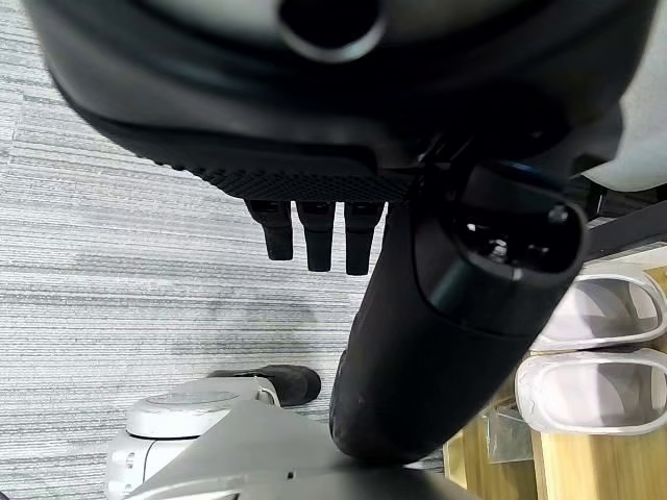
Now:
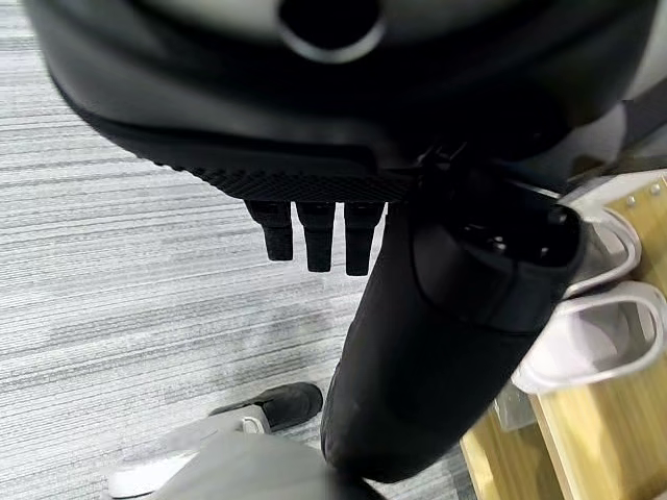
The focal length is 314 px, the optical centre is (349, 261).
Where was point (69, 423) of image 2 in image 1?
[74, 349]
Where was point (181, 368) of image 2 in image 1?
[194, 323]
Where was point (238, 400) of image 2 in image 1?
[240, 368]
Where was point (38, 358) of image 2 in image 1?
[59, 279]
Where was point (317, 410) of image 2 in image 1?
[314, 397]
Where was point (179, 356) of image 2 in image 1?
[195, 312]
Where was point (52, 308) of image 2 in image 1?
[85, 235]
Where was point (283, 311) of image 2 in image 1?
[300, 294]
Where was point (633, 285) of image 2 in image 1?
[654, 353]
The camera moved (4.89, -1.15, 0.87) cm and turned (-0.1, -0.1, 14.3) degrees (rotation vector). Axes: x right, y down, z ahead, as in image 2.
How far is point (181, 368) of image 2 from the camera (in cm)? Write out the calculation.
In image 1: (194, 323)
Lens distortion: small
Without the rotation = (194, 323) rotated by (0.1, 0.1, -14.3) degrees = (215, 359)
Shift in x = 215 - 181 = 34 px
Pixels from centre = 215 - 349 = -134 px
Depth = (focal length × move right - pixels from centre × move ahead) / shift = (314 × 4.89 - (-134) × 0.87) / 34 = (1535.46 - (-116.58)) / 34 = 1652.04 / 34 = 48.6 cm
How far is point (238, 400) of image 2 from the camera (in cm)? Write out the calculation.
In image 1: (240, 368)
Lens distortion: small
Without the rotation = (240, 368) rotated by (0.1, 0.1, -14.3) degrees = (270, 391)
Shift in x = 270 - 238 = 32 px
Pixels from centre = 270 - 349 = -79 px
Depth = (focal length × move right - pixels from centre × move ahead) / shift = (314 × 4.89 - (-79) × 0.87) / 32 = (1535.46 - (-68.73)) / 32 = 1604.19 / 32 = 50.1 cm
